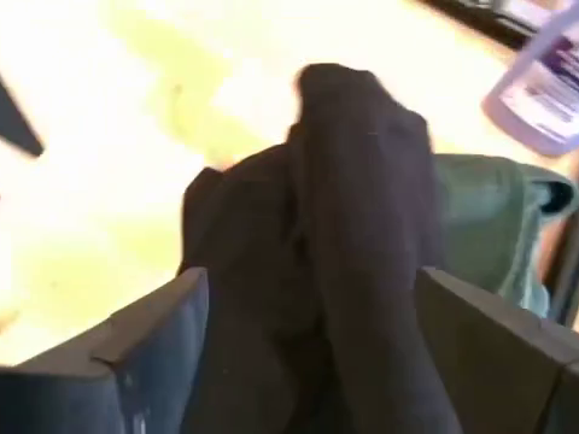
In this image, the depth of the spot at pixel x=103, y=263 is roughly 28.2 cm.
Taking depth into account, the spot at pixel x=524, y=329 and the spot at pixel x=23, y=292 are 30.5 cm apart.
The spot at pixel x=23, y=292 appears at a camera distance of 26.8 cm.
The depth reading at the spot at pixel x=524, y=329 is 6.8 cm.
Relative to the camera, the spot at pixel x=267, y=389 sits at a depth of 22.9 cm.
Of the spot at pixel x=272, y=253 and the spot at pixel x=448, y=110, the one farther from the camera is the spot at pixel x=448, y=110.
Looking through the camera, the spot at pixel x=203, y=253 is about 26.8 cm away.
